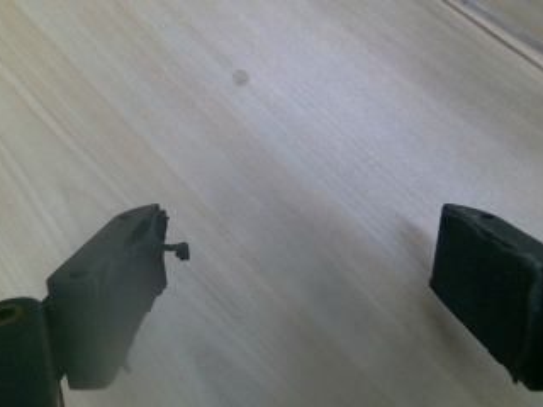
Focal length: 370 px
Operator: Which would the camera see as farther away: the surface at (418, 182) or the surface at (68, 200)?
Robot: surface at (68, 200)
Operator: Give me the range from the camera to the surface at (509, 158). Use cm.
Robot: 11.7
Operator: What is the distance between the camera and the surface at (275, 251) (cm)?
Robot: 12.7
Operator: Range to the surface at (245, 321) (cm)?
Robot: 12.6
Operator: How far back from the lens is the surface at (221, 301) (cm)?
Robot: 12.8
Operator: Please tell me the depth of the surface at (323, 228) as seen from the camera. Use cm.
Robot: 12.5
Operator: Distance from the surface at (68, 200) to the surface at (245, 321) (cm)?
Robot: 8.5
